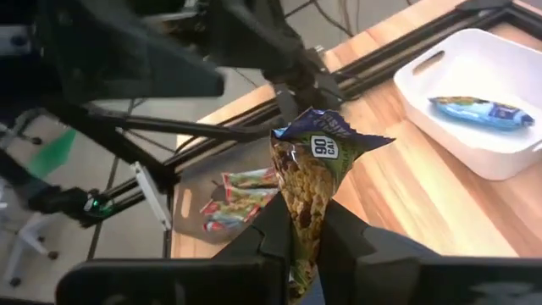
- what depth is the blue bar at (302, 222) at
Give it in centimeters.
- Around 9.0 cm.
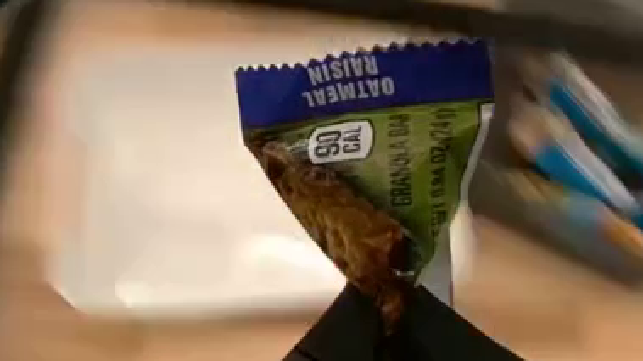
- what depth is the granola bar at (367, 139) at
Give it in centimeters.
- Around 9.6 cm.
